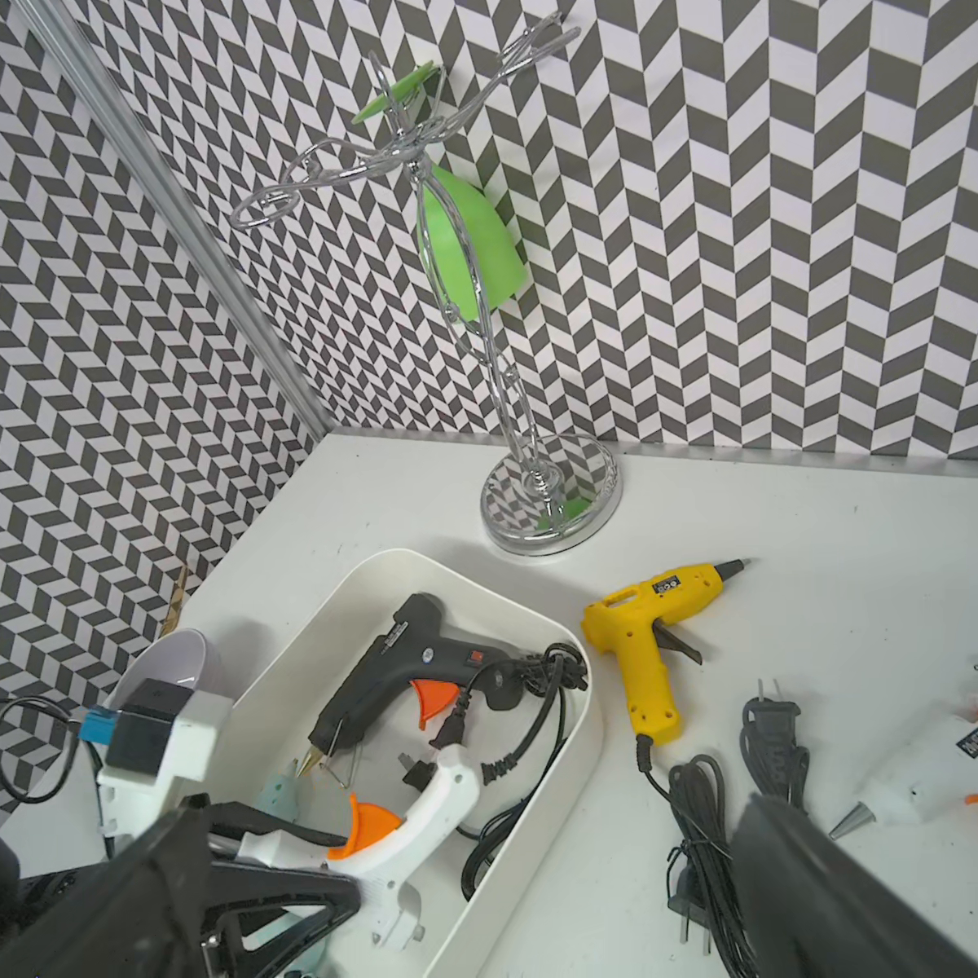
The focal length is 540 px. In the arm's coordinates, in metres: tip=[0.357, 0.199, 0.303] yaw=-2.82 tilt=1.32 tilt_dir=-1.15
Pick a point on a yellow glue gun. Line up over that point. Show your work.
Yellow glue gun: at (641, 652)
Going straight down, the gripper lands: below the image
Gap right in the image ≈ 0.053 m
Gap up in the image ≈ 0.191 m
Image right, in the arm's axes = (cos(yaw), sin(yaw)) = (cos(-2.82), sin(-2.82)) = (-0.949, -0.316)
Image up, in the arm's axes = (-sin(yaw), cos(yaw)) = (0.316, -0.949)
Move = gap right * image right + gap up * image up = 0.053 * (-0.949, -0.316) + 0.191 * (0.316, -0.949) = (0.010, -0.198) m
Target = tip + move = (0.357, 0.199) + (0.010, -0.198) = (0.367, 0.001) m
Length of the move = sqrt(0.010^2 + (-0.198)^2) = 0.198 m
Lined up already (within 0.02 m)? 0.198 >= 0.02, so no
